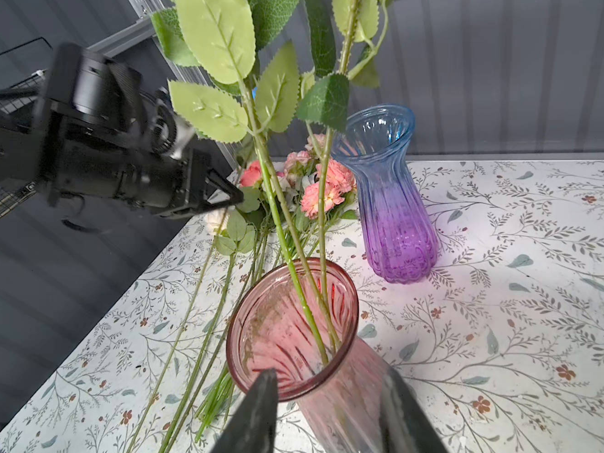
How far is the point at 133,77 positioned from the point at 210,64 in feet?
0.562

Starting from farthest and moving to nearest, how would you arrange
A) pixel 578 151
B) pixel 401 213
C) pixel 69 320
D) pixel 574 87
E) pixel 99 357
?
pixel 69 320, pixel 99 357, pixel 578 151, pixel 574 87, pixel 401 213

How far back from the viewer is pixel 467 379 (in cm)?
33.2

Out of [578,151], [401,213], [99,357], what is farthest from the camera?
[99,357]

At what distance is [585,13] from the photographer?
363 mm

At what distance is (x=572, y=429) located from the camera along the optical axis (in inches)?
10.68

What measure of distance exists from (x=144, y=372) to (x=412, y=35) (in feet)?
2.255

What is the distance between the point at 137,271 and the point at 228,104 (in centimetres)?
71.5

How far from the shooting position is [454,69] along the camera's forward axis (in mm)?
494

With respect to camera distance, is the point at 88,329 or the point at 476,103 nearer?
the point at 476,103

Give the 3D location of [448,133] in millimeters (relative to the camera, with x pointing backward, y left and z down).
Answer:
(-583, -294, -174)

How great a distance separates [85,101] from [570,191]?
2.010 feet

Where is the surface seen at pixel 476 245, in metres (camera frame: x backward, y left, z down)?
(-0.430, -0.258, 0.026)

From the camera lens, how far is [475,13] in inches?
16.77

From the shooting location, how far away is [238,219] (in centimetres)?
64.6

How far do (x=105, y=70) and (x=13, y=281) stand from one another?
52.8 cm

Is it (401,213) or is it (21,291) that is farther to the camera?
(21,291)

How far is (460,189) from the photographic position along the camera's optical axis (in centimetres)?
51.0

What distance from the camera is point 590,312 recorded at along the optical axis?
31.9 cm

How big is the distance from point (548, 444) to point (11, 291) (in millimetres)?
835

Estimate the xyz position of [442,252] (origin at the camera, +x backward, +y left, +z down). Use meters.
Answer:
(-0.447, -0.212, 0.037)

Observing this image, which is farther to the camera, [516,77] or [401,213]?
[516,77]

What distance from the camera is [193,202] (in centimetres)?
35.7
